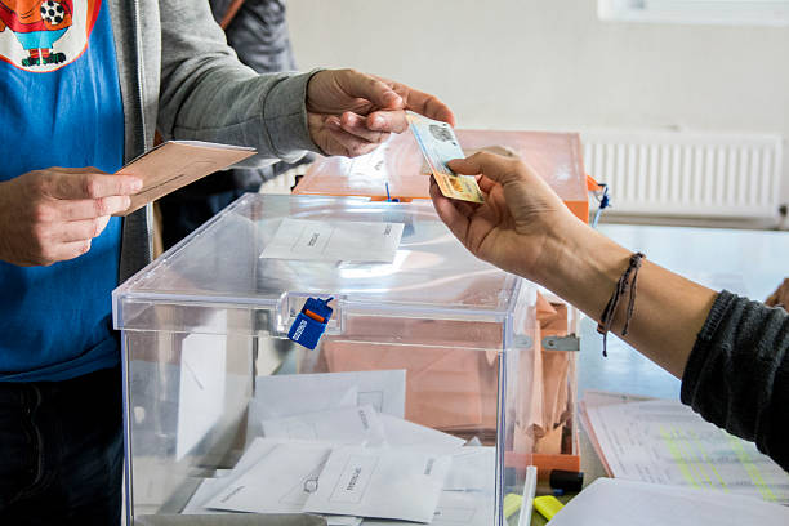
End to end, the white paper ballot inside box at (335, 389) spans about 0.5 feet.
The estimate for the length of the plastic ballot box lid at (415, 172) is 1.2 feet.
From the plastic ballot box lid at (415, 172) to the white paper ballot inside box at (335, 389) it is 1.1 feet.
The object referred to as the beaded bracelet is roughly 0.3 feet long.
